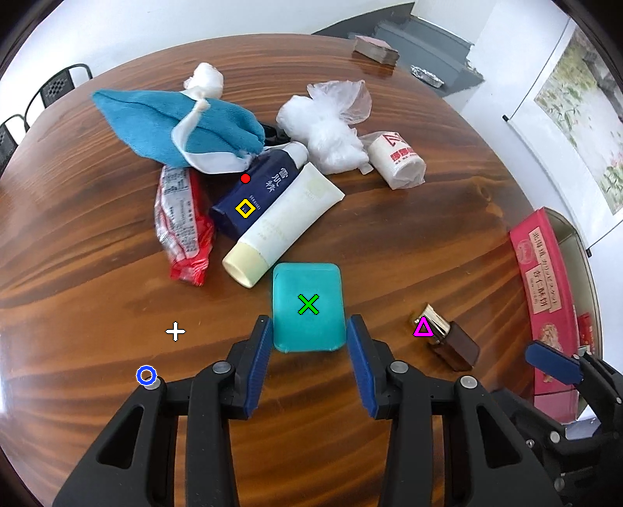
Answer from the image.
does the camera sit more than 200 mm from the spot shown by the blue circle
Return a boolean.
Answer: False
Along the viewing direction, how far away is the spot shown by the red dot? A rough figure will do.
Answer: About 145 mm
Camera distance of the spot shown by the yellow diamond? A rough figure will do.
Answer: About 139 mm
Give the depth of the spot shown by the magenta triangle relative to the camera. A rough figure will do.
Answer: About 134 mm
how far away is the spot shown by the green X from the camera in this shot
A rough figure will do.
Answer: About 126 mm
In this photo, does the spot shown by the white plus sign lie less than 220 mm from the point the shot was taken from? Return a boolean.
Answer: True
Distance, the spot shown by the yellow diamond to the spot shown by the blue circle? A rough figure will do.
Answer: About 121 mm
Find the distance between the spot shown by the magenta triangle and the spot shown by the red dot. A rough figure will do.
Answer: About 147 mm
